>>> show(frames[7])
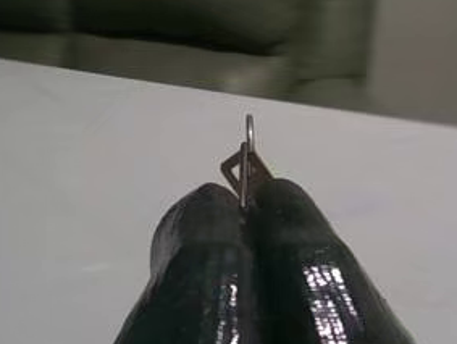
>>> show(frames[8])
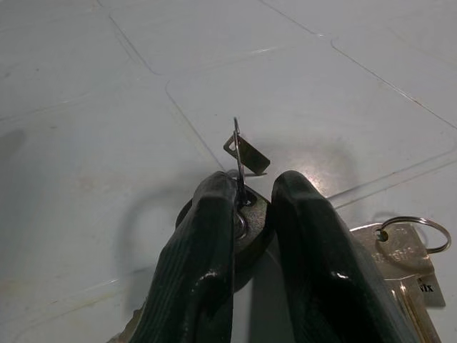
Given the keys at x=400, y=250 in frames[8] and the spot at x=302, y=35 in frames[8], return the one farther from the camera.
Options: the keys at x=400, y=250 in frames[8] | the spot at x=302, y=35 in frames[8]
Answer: the spot at x=302, y=35 in frames[8]
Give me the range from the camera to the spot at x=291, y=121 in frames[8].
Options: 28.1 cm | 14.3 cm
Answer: 14.3 cm
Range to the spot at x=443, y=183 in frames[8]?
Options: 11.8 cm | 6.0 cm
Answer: 11.8 cm
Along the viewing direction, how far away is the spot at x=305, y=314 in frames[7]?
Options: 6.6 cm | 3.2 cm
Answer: 6.6 cm
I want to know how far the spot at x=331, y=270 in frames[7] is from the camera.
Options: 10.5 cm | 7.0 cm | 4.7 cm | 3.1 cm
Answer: 7.0 cm
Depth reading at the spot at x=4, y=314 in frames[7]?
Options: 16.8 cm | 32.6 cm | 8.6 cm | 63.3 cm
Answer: 32.6 cm
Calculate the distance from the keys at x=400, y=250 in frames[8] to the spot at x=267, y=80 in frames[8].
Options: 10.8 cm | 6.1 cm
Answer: 10.8 cm
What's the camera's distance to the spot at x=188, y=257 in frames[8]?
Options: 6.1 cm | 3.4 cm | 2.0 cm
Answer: 6.1 cm
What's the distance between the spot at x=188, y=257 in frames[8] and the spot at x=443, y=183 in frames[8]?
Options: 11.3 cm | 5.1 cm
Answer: 11.3 cm
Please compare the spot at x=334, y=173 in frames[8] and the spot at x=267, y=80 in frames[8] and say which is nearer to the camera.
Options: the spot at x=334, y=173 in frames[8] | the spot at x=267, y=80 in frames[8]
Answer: the spot at x=334, y=173 in frames[8]
